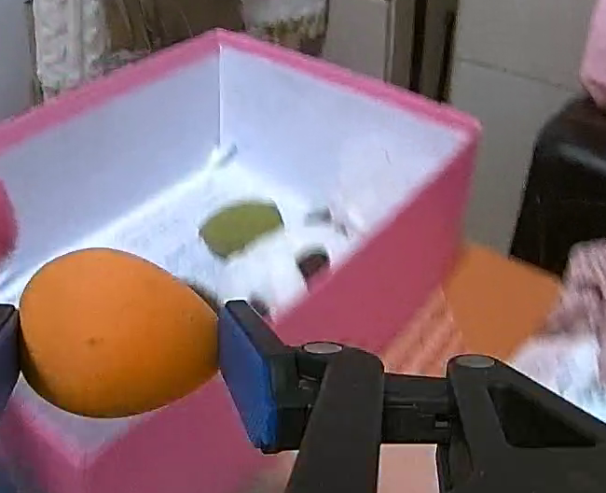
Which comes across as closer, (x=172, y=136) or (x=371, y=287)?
(x=371, y=287)

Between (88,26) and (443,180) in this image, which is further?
(88,26)

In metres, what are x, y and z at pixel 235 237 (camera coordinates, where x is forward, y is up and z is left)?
(0.430, 0.006, 0.042)

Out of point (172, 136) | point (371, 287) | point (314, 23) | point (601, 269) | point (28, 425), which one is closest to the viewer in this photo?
point (28, 425)

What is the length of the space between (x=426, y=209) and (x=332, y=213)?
0.184 feet

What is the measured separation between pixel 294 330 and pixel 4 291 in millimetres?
217

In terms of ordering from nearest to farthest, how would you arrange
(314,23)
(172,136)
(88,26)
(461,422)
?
(461,422), (172,136), (88,26), (314,23)

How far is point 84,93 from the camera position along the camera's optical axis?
0.40 m

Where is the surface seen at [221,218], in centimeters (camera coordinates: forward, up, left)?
(43.7, 1.7, 5.1)

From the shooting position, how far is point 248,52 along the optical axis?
0.47 meters

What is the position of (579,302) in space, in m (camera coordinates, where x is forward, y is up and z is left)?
(0.369, -0.034, -0.157)

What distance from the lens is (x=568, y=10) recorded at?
971 millimetres

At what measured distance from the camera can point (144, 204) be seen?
18.95 inches

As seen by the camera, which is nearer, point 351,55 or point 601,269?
point 601,269

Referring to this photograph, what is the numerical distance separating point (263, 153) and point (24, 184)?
0.597 feet

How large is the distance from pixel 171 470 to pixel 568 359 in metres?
0.21

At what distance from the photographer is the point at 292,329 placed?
273 mm

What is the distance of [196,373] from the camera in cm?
14.2

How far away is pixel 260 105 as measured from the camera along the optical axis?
0.48m

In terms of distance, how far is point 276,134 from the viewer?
1.597ft

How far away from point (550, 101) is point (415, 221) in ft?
2.73

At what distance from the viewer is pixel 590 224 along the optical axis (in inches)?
35.01

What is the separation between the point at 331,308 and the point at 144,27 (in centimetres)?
140.7
